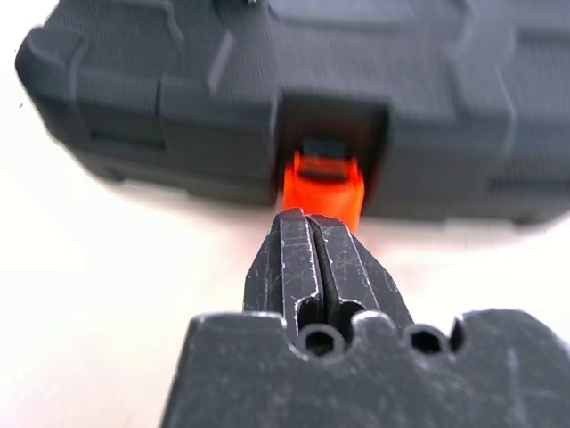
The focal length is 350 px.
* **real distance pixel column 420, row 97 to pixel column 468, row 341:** 8.6 centimeters
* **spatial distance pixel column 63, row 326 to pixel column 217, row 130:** 9.8 centimeters
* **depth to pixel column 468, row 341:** 4.8 centimeters
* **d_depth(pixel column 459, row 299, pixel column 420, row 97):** 3.5 centimeters
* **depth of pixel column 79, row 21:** 13.1 centimeters
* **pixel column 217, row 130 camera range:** 11.5 centimeters
